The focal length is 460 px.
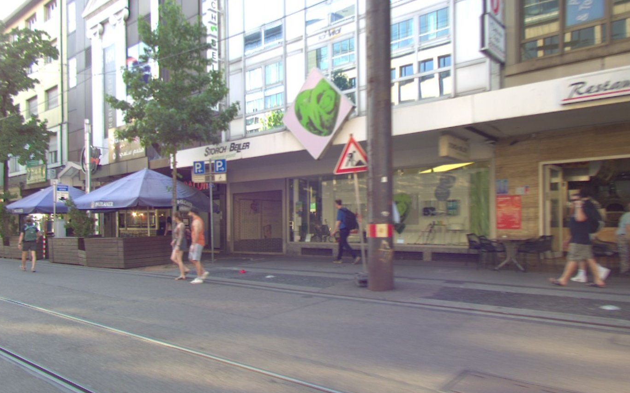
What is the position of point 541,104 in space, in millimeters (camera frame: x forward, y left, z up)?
(9270, -4377, 1725)

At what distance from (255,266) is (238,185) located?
5.20 m

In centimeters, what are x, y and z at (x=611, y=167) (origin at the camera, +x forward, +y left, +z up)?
(1385, -856, 80)

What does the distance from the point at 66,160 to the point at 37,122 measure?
2.85m

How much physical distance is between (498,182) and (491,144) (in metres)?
1.02

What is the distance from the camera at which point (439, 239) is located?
46.9 ft

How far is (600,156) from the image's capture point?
429 inches

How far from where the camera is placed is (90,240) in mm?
15489

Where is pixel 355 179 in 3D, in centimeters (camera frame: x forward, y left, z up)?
(1630, -139, 55)

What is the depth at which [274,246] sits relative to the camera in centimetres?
1743

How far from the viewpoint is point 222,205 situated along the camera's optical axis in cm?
1933

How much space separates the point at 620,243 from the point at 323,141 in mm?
7094

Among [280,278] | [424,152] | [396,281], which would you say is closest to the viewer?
[396,281]

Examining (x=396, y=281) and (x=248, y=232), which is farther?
(x=248, y=232)

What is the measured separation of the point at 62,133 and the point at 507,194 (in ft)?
89.2

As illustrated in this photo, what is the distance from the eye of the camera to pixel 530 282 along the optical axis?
9491 millimetres

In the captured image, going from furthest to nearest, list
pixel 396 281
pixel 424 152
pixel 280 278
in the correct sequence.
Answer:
1. pixel 424 152
2. pixel 280 278
3. pixel 396 281

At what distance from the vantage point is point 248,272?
12828 millimetres

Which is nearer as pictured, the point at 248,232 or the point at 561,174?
the point at 561,174

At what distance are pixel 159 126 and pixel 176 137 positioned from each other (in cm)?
100

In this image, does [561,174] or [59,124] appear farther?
[59,124]

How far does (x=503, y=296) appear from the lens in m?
8.17

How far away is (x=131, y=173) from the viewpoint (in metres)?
19.0
